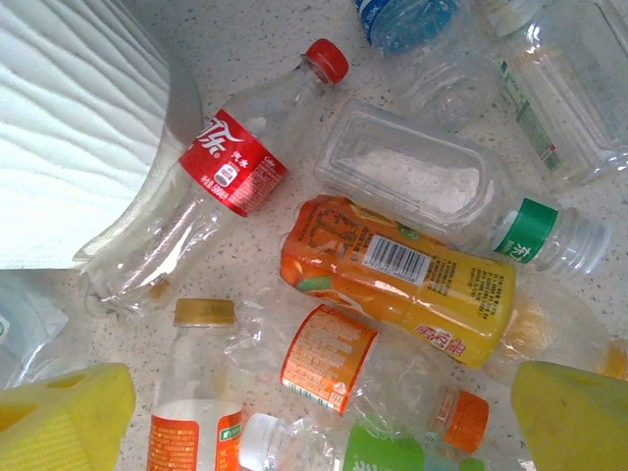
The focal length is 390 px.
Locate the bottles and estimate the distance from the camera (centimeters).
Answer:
(392,280), 20.6 centimeters

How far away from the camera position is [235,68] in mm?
318

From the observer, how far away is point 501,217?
0.21 meters

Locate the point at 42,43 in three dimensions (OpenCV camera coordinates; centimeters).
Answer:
(-12.6, -9.1, 17.6)

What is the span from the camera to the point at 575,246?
202 mm

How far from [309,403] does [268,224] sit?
133 millimetres

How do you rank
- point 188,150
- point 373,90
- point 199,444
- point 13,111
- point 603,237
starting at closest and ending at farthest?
1. point 13,111
2. point 603,237
3. point 199,444
4. point 188,150
5. point 373,90

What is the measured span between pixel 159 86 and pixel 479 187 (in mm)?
215

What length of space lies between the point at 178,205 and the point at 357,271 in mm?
145

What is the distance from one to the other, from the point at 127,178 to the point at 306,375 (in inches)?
6.65

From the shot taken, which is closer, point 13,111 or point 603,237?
point 13,111

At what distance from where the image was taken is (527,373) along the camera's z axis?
0.286 ft

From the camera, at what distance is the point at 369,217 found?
0.23m

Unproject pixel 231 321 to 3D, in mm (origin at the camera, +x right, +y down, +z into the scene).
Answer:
(-56, 54, 255)

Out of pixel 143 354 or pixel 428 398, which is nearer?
pixel 428 398

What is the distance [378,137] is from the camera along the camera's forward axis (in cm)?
22.0

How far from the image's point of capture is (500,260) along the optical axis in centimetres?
22.1

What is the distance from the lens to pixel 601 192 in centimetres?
24.1
